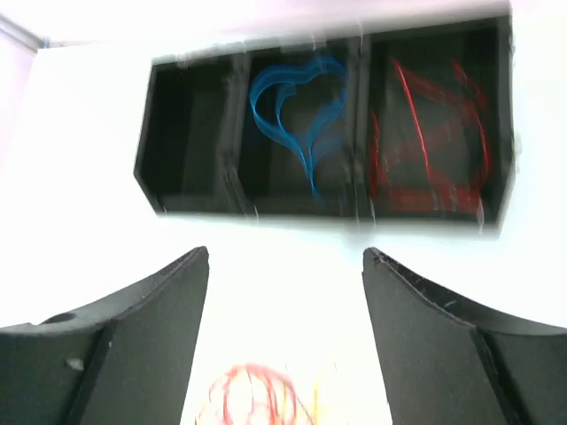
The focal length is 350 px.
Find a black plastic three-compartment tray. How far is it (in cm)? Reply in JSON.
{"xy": [423, 126], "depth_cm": 35.3}
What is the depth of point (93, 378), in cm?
6.2
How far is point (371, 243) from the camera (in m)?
0.359
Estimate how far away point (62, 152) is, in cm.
53.9
